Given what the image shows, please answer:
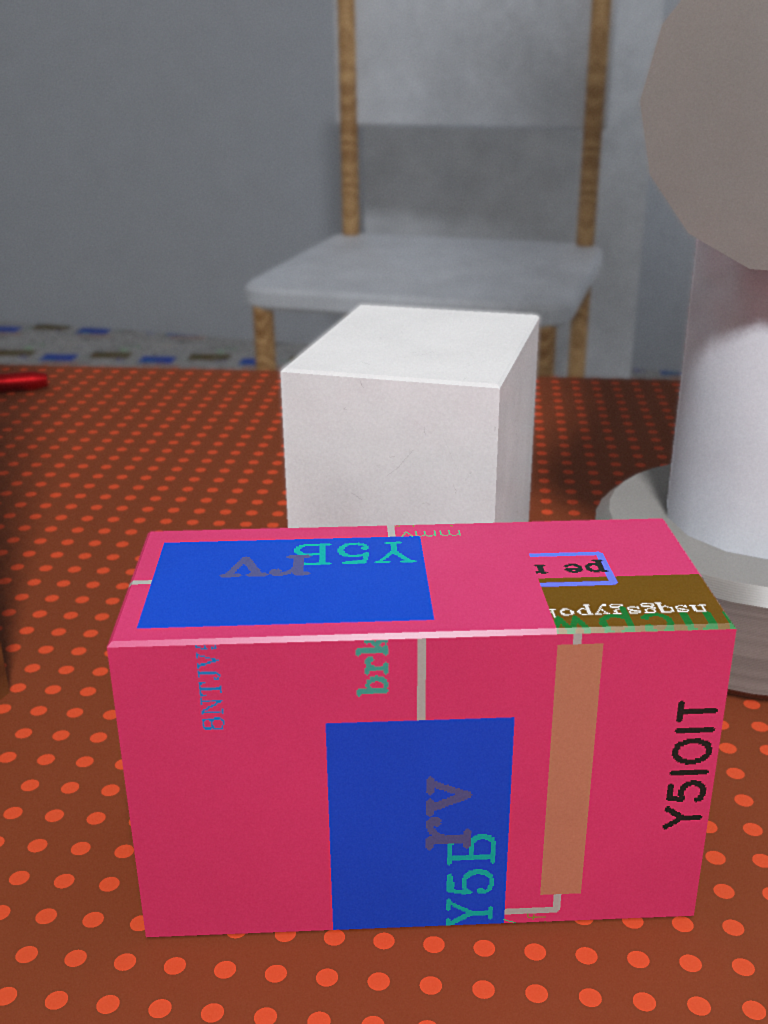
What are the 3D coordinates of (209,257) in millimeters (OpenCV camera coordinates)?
(-459, -670, 2824)

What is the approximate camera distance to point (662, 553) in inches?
8.78

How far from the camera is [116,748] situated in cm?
28.1

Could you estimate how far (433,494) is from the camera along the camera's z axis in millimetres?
276

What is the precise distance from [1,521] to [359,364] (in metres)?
0.198

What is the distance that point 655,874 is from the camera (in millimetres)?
221

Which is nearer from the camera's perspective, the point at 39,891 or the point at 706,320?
the point at 39,891

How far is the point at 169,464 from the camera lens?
0.461 metres

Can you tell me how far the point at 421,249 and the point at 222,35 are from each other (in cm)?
128.4

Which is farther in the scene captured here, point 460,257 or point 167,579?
point 460,257

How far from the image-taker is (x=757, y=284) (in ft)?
0.899

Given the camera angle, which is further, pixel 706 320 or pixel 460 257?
pixel 460 257

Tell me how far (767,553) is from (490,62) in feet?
4.781

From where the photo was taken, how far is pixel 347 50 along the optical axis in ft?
5.343

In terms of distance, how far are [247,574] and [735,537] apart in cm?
15.3

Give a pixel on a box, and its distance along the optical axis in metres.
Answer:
(417, 724), 0.202 metres

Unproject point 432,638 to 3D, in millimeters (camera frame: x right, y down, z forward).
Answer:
(9, 23, 195)

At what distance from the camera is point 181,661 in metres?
0.194
